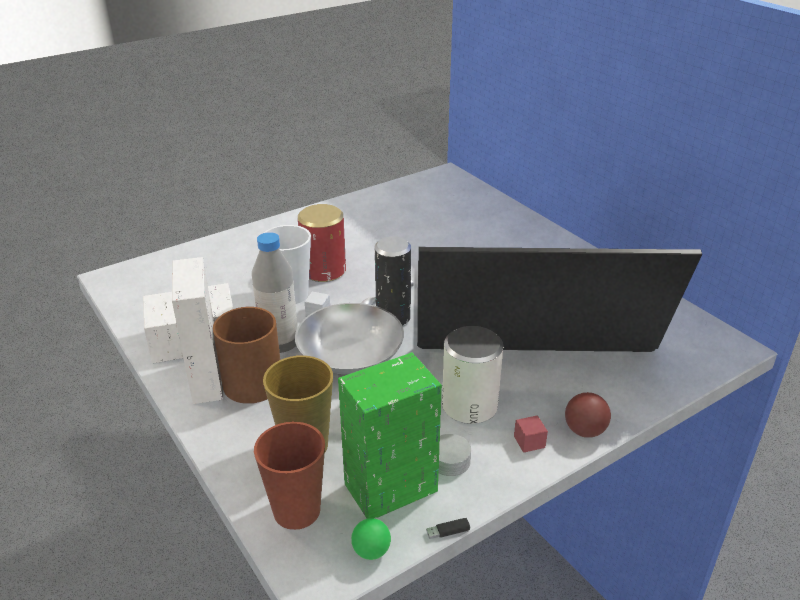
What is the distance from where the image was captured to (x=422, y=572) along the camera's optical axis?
33.89 inches

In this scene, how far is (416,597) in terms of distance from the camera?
5.655 feet

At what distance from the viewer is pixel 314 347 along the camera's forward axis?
113.5 centimetres

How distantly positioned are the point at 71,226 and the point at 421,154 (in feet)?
5.06

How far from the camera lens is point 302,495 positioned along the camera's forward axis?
2.767 ft

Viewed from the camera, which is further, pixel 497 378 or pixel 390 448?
pixel 497 378

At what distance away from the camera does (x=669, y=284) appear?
101.2 cm

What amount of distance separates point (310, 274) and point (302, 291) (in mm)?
59

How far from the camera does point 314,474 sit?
2.740 ft

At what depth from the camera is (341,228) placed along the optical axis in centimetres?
125.7

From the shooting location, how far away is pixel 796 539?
1.85 meters

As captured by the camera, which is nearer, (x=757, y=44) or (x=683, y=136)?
(x=757, y=44)

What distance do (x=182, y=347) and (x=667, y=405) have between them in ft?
2.10

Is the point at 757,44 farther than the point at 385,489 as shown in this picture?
Yes

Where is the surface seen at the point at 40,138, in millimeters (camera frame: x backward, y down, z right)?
(-3786, -779, -1735)

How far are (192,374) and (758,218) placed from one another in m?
0.80

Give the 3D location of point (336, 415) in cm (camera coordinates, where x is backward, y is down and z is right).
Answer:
(-103.3, 15.2, -8.4)
